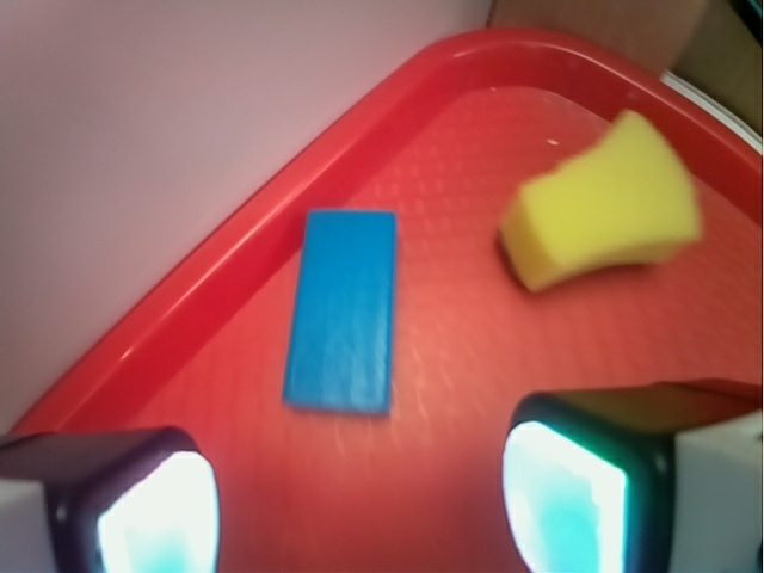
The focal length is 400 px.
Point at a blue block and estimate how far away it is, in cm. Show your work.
Pixel: (344, 310)
Opposite edges: (337, 410), (345, 211)
Apparent size = √((345 - 337)² + (410 - 211)²) = 199 px
Real size ≈ 6.6 cm
Depth = focal length · real size / apparent size = 400 · 6.6 / 199 = 13.3 cm
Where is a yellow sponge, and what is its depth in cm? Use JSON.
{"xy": [602, 207], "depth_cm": 11.2}
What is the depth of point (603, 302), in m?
0.134
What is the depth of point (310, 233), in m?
0.135
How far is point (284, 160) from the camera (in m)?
0.144
